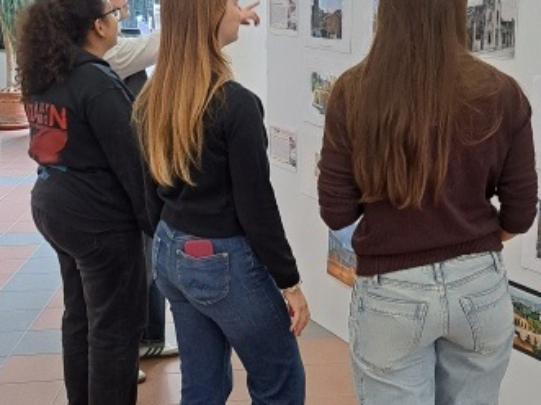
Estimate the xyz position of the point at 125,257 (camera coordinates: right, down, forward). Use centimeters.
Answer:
(-43, 16, 250)

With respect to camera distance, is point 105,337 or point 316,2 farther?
point 316,2

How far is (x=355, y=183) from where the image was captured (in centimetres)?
160

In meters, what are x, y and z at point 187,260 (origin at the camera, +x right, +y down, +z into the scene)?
(-0.19, 0.14, 1.95)

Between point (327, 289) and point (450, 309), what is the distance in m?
1.93

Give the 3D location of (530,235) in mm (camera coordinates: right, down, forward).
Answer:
(766, 100, 2366)

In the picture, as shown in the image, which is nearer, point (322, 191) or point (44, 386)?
point (322, 191)

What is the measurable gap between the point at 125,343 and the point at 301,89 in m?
1.30

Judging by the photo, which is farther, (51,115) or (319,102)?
(319,102)

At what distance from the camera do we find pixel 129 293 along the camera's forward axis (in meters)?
2.55

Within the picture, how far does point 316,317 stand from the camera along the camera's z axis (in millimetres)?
3590

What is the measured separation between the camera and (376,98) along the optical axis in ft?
4.87

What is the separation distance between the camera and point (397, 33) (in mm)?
1471

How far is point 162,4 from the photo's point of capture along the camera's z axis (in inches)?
74.5

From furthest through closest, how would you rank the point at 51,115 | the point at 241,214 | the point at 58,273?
the point at 58,273 → the point at 51,115 → the point at 241,214

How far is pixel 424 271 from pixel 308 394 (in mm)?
1530

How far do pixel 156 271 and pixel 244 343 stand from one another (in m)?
0.29

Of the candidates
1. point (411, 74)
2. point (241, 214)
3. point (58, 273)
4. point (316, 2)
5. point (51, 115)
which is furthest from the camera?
point (58, 273)

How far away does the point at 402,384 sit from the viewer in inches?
64.4

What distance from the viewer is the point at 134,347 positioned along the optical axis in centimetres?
263

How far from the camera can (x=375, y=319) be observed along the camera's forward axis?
63.2 inches

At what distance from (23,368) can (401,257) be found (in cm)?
223

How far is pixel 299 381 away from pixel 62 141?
956 mm
